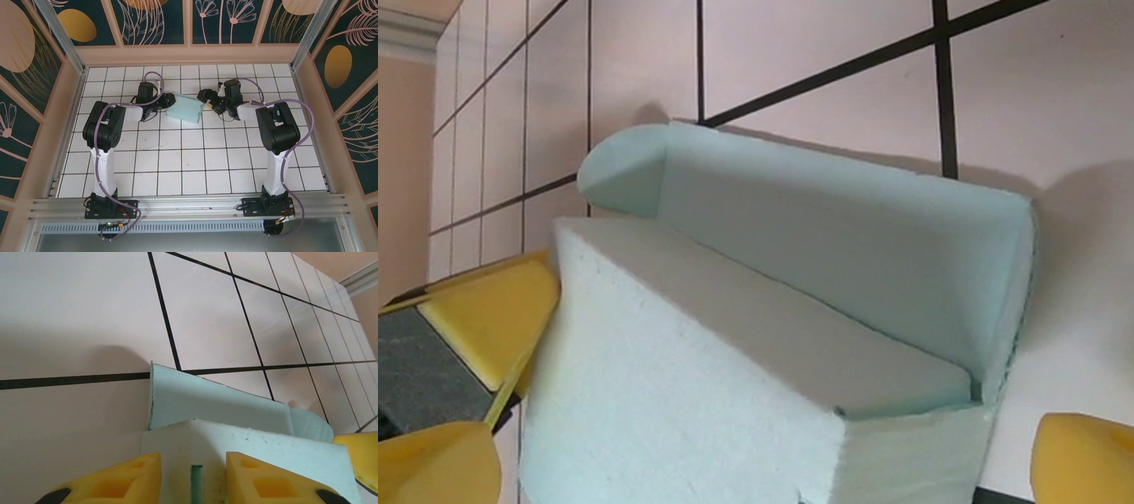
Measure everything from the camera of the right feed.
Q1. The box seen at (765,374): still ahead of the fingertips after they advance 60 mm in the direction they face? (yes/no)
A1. no

